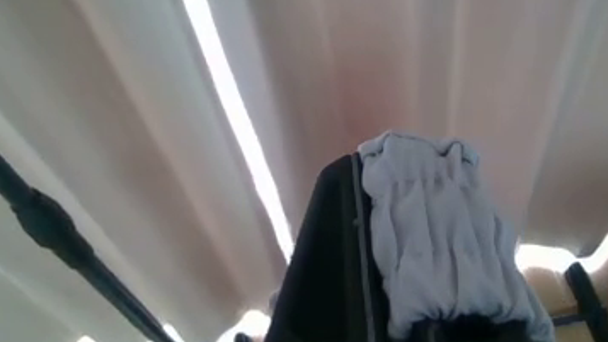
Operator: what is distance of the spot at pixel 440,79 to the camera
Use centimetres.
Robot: 69.0 cm
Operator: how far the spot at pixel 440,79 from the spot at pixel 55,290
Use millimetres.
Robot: 703 mm
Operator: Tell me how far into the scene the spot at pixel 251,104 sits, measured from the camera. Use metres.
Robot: 0.609 m
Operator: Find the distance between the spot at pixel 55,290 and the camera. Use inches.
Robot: 36.6 in
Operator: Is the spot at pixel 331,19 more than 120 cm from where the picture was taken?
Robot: no
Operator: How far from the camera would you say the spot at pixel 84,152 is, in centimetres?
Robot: 67.1 cm
